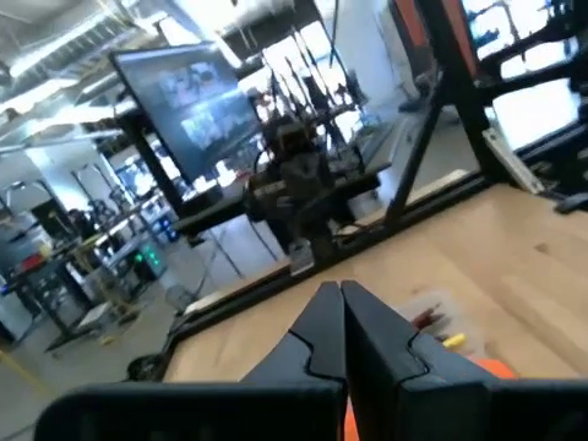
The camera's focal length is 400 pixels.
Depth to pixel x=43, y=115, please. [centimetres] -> Around 466 cm
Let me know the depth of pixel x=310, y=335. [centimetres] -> Around 7 cm
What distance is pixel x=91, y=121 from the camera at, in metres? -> Around 4.84 m
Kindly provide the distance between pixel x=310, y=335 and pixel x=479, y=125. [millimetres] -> Around 753 mm
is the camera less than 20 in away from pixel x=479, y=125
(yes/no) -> No
